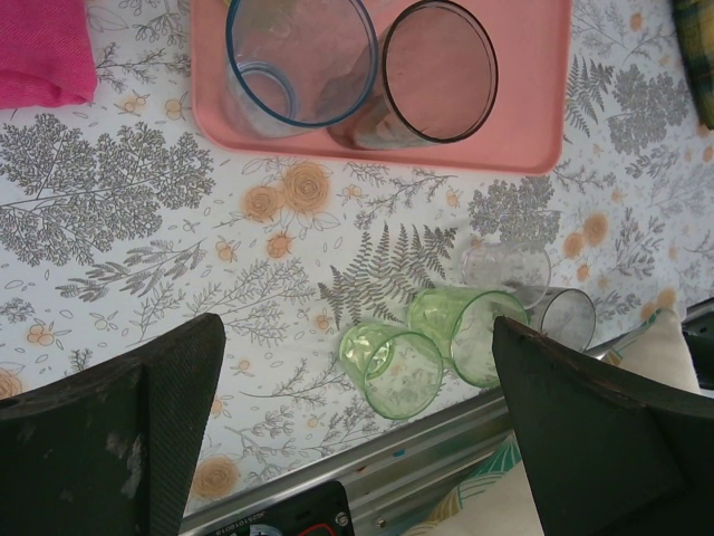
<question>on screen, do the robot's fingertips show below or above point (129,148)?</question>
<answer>below</answer>
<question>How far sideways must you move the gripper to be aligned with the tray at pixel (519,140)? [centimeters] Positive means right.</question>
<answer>+17.2</answer>
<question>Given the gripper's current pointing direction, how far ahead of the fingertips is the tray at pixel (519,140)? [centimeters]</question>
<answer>32.4</answer>
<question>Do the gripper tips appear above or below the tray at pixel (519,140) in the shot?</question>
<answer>below</answer>
